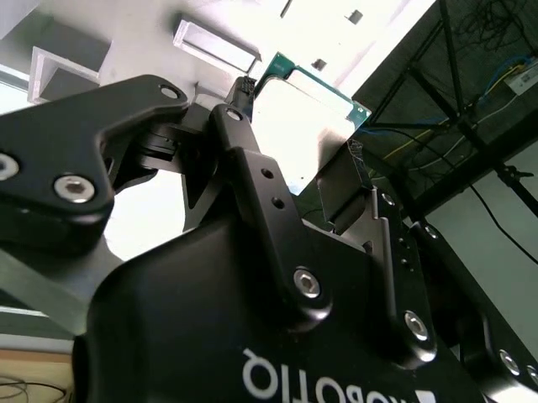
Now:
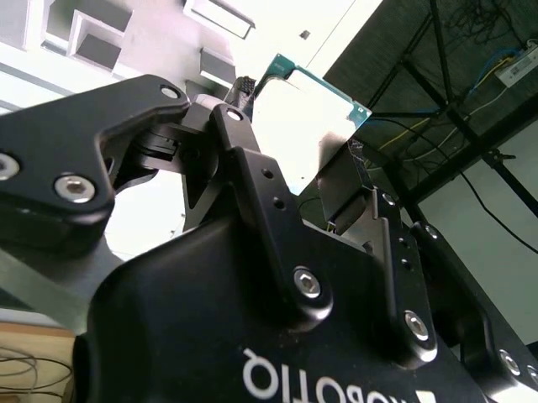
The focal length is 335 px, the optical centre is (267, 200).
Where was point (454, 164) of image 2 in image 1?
[463, 177]
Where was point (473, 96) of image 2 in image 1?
[482, 104]
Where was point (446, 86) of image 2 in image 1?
[457, 97]
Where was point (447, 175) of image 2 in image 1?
[456, 187]
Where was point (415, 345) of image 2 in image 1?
on the gripper
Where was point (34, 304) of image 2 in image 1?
on the gripper
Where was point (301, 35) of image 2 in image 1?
[314, 65]
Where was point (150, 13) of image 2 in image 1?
[133, 45]
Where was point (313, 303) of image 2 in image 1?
on the gripper
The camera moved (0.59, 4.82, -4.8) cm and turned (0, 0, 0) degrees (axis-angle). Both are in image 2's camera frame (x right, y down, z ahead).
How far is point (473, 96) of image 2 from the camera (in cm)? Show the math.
Match in image 1: (482, 104)
Lens distortion: small
Without the rotation = (482, 104) rotated by (0, 0, 0) degrees = (482, 104)
Parallax in x = 482 − 473 = 9 px, too small to triangulate
Depth by eye ≈ 142.4 cm
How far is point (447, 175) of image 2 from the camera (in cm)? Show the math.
Match in image 1: (456, 187)
Lens distortion: small
Without the rotation = (456, 187) rotated by (0, 0, 0) degrees = (456, 187)
Parallax in y = 187 − 175 = 12 px
Pixels from centre = 187 − 200 = -13 px
Depth = (focal length × move down − pixels from centre × move ahead) / parallax = (335 × 4.82 − (-13) × (-4.8)) / 12 = (1614.7 − 62.4) / 12 = 1552.3 / 12 = 129.4 cm
